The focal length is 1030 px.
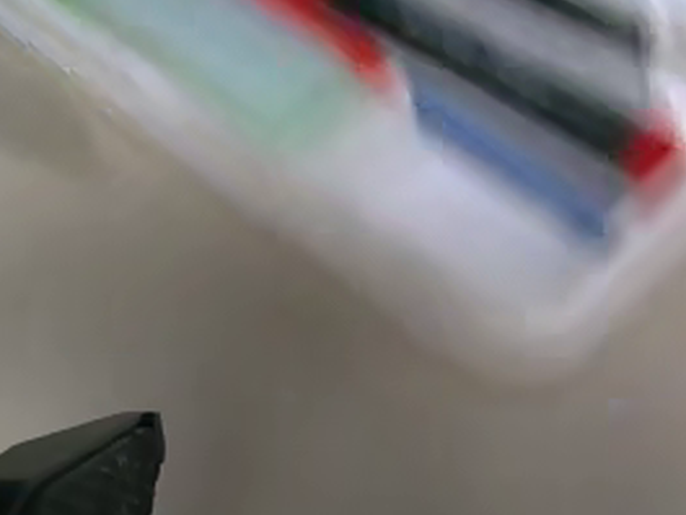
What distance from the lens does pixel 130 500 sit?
0.093 metres

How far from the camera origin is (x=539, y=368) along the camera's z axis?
18.9 cm

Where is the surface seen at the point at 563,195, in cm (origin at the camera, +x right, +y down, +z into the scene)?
(4.7, -1.3, 21.7)

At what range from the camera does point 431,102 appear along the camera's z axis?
0.236m

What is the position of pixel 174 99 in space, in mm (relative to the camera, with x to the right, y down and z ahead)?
(-40, -37, 252)

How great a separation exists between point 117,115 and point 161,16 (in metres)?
0.026

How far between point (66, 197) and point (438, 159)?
0.085 metres

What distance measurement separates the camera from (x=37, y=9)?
0.264 m

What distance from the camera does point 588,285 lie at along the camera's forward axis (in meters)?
0.201

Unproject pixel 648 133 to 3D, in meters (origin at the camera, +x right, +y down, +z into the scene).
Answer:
(0.067, -0.027, 0.221)

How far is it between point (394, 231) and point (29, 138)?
9.6 centimetres

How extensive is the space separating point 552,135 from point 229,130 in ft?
0.247

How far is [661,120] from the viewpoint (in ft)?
0.740

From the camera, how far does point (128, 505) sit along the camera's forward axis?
0.305 feet

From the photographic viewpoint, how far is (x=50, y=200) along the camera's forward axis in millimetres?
239

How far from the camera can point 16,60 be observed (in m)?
0.277
